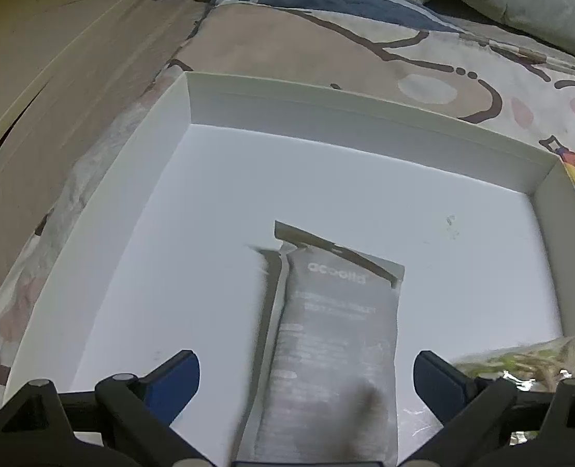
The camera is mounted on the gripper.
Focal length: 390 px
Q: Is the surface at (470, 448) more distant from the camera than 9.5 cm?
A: no
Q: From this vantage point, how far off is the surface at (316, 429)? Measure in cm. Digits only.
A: 16.0
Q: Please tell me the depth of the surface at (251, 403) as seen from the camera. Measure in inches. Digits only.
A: 7.1
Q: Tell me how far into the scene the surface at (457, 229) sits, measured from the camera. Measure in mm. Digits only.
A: 262
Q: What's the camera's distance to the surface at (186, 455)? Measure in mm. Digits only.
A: 62
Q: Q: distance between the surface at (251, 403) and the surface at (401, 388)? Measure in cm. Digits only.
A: 7.8
